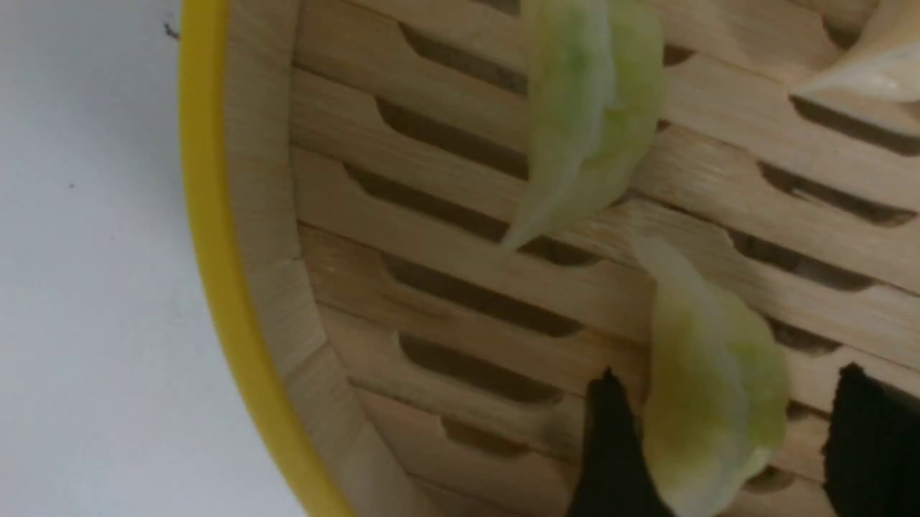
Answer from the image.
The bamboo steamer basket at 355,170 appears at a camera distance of 133 mm.
